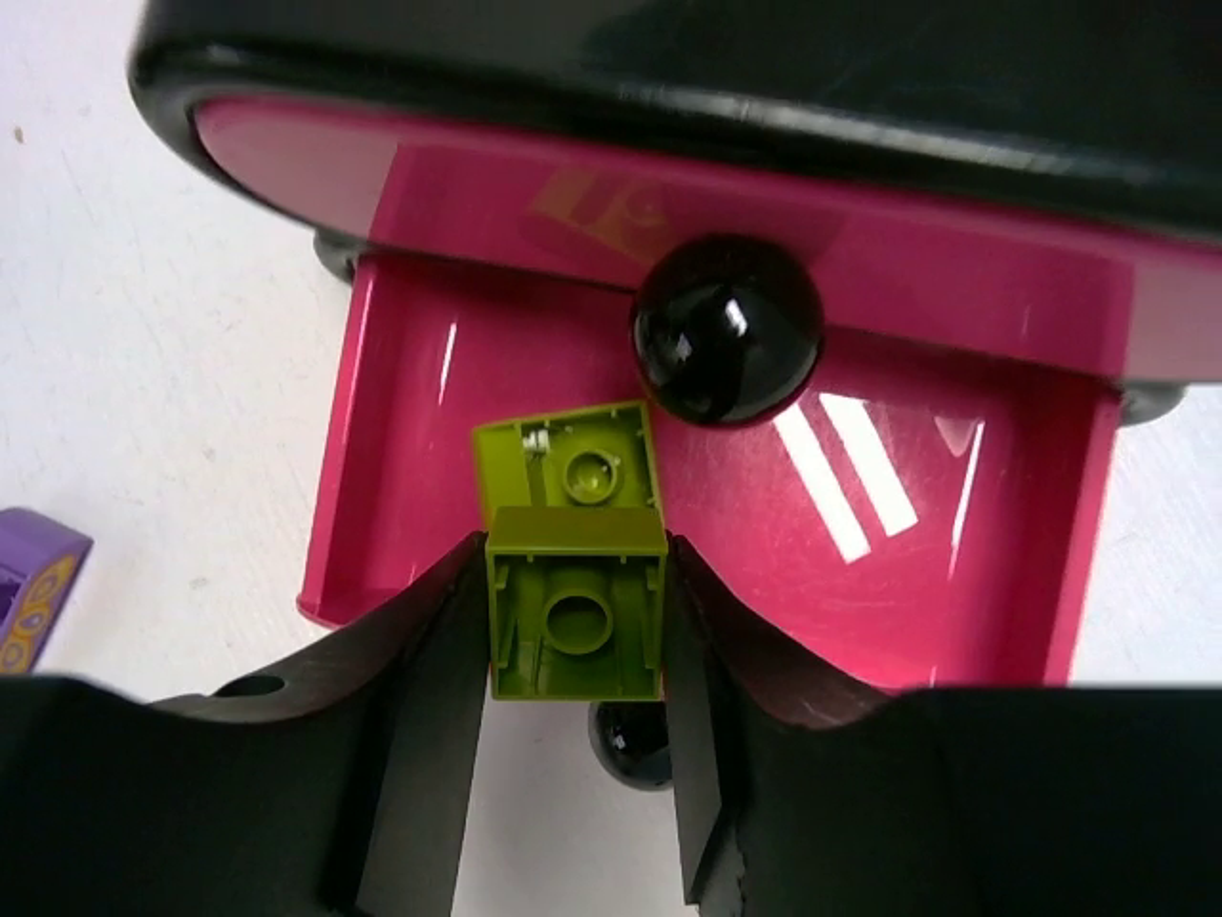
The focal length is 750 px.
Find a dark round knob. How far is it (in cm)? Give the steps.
Position in the image: (728, 314)
Edges: (632, 329), (821, 329)
Size in pixels = 821 - 632 = 189 px
Real size: about 2.8 cm
Distance = focal length * real size / size in pixels = 750 * 2.8 / 189 = 11.1 cm
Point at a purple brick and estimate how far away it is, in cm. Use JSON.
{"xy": [44, 554], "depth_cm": 26.5}
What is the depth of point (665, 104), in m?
0.088
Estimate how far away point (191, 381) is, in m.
0.285
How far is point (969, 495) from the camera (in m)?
0.185
